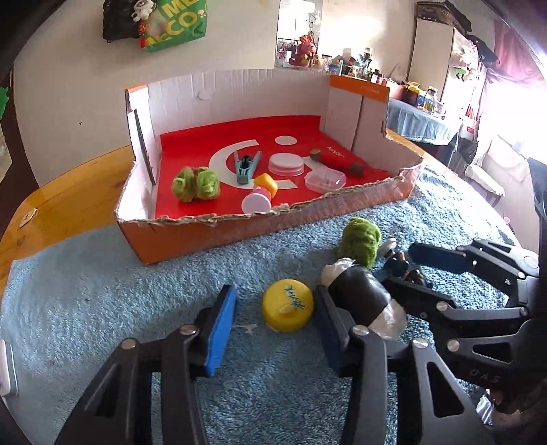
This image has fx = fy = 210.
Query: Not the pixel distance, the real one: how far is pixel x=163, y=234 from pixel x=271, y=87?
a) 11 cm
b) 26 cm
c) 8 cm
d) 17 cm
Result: b
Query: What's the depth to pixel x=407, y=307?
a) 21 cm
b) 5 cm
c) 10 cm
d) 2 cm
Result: c
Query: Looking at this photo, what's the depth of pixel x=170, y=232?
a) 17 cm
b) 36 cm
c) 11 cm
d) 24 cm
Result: c
